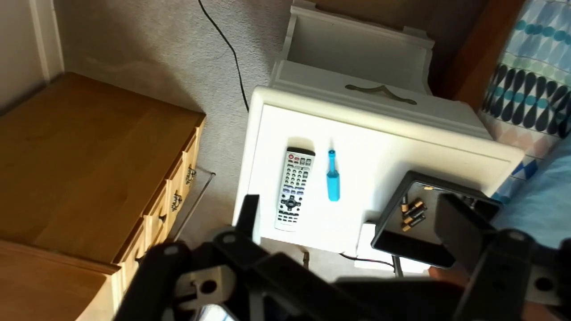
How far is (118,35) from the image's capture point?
3.883 feet

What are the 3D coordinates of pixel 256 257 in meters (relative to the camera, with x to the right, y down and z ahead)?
(-0.010, 0.029, 0.102)

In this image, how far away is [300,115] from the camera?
0.527 metres

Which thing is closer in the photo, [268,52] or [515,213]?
[515,213]

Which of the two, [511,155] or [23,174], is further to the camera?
[23,174]

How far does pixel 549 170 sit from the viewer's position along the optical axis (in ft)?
1.785

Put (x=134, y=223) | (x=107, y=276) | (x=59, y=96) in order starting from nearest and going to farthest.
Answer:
(x=107, y=276), (x=134, y=223), (x=59, y=96)

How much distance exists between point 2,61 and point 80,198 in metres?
0.549

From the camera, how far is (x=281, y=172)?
0.606 meters

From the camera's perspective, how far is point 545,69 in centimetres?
55.2

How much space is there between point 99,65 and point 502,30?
131.7 cm

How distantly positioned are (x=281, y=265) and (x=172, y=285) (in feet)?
0.102

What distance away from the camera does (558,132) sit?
22.16 inches

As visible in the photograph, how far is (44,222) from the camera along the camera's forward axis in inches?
31.60

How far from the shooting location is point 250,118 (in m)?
0.542

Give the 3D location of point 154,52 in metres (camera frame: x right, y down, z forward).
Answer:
(-0.493, -0.405, 1.207)

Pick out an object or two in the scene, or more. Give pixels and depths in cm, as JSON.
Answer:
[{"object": "nightstand", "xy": [365, 170], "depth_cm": 58.3}]

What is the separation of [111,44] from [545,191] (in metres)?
1.356
